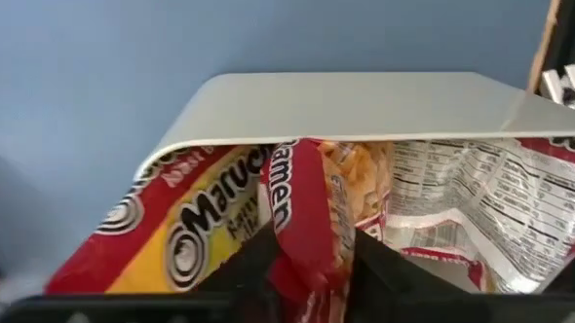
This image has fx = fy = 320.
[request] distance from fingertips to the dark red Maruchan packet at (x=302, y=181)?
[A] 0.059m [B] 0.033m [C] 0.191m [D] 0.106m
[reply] [B]
